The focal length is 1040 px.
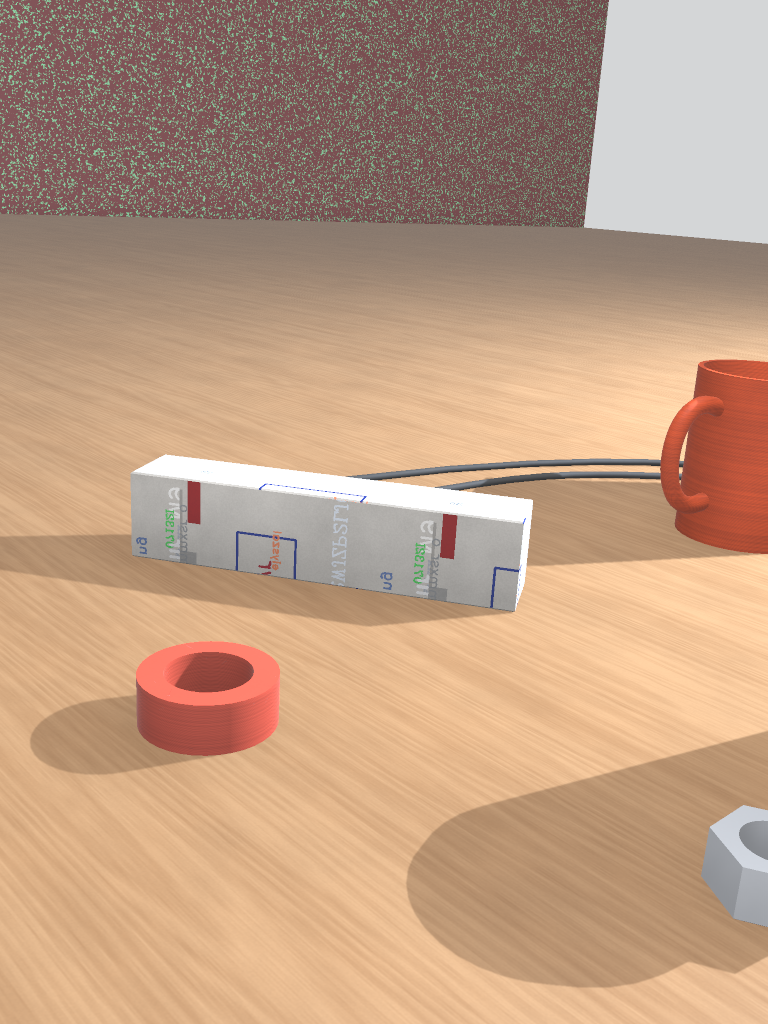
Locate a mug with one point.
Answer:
(721, 458)

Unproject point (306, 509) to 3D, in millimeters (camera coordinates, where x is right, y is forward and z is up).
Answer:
(-37, 498, 1)

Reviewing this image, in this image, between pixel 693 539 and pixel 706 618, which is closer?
pixel 706 618

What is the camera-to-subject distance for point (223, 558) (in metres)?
0.517

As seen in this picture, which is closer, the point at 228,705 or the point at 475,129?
the point at 228,705

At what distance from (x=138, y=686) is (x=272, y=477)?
0.592ft

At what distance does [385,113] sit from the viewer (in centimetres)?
472.5

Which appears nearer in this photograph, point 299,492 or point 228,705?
point 228,705

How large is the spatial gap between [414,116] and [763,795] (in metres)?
4.892

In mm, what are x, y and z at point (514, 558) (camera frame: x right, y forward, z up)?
(60, 480, -21)

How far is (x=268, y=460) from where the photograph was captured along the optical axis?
721mm

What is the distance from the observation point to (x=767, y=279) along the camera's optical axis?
271.0 centimetres

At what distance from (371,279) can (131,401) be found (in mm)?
1268

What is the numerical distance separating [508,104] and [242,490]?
519.2 centimetres

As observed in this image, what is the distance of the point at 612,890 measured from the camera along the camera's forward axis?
29.7 centimetres

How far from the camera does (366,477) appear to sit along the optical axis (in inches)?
26.86

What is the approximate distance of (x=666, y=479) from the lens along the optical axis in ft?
1.879

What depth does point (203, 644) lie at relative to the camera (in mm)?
392
